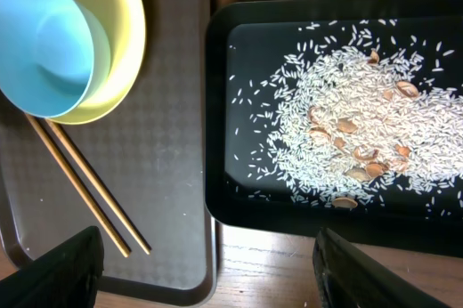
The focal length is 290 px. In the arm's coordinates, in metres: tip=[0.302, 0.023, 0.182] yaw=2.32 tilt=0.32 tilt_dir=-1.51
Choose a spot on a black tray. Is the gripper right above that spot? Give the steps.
Black tray: at (254, 33)
Where the gripper would land: (255, 140)
Error right in the picture ~ -0.006 m
Error up in the picture ~ 0.095 m
Picture right, in the arm's axes = (cos(yaw), sin(yaw)) = (cos(2.32), sin(2.32)) = (-0.681, 0.732)
Picture up, in the arm's axes = (-sin(yaw), cos(yaw)) = (-0.732, -0.681)
Move = error right * picture right + error up * picture up = -0.006 * (-0.681, 0.732) + 0.095 * (-0.732, -0.681) = (-0.065, -0.069) m
Goal = tip + move = (0.302, 0.023) + (-0.065, -0.069) = (0.237, -0.046) m
Length of the move = sqrt((-0.065)**2 + (-0.069)**2) = 0.095 m
Lined up (within 0.02 m)? 0.095 >= 0.02, so no
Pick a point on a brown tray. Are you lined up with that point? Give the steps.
Brown tray: at (139, 146)
Where the gripper would land: (255, 140)
Error right in the picture ~ -0.123 m
Error up in the picture ~ -0.014 m
Picture right, in the arm's axes = (cos(yaw), sin(yaw)) = (cos(2.32), sin(2.32)) = (-0.681, 0.732)
Picture up, in the arm's axes = (-sin(yaw), cos(yaw)) = (-0.732, -0.681)
Move = error right * picture right + error up * picture up = -0.123 * (-0.681, 0.732) + (-0.014) * (-0.732, -0.681) = (0.094, -0.081) m
Goal = tip + move = (0.302, 0.023) + (0.094, -0.081) = (0.396, -0.058) m
Length of the move = sqrt(0.094**2 + (-0.081)**2) = 0.124 m
Lined up (within 0.02 m)? 0.124 >= 0.02, so no
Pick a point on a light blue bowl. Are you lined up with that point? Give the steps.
Light blue bowl: at (40, 42)
Where the gripper would land: (255, 140)
Error right in the picture ~ -0.230 m
Error up in the picture ~ 0.094 m
Picture right, in the arm's axes = (cos(yaw), sin(yaw)) = (cos(2.32), sin(2.32)) = (-0.681, 0.732)
Picture up, in the arm's axes = (-sin(yaw), cos(yaw)) = (-0.732, -0.681)
Move = error right * picture right + error up * picture up = -0.230 * (-0.681, 0.732) + 0.094 * (-0.732, -0.681) = (0.088, -0.232) m
Goal = tip + move = (0.302, 0.023) + (0.088, -0.232) = (0.390, -0.209) m
Length of the move = sqrt(0.088**2 + (-0.232)**2) = 0.248 m
Lined up (within 0.02 m)? 0.248 >= 0.02, so no
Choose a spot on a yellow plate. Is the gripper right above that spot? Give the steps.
Yellow plate: at (113, 4)
Where the gripper would land: (255, 140)
Error right in the picture ~ -0.139 m
Error up in the picture ~ 0.125 m
Picture right, in the arm's axes = (cos(yaw), sin(yaw)) = (cos(2.32), sin(2.32)) = (-0.681, 0.732)
Picture up, in the arm's axes = (-sin(yaw), cos(yaw)) = (-0.732, -0.681)
Move = error right * picture right + error up * picture up = -0.139 * (-0.681, 0.732) + 0.125 * (-0.732, -0.681) = (0.003, -0.187) m
Goal = tip + move = (0.302, 0.023) + (0.003, -0.187) = (0.305, -0.164) m
Length of the move = sqrt(0.003**2 + (-0.187)**2) = 0.187 m
Lined up (within 0.02 m)? 0.187 >= 0.02, so no
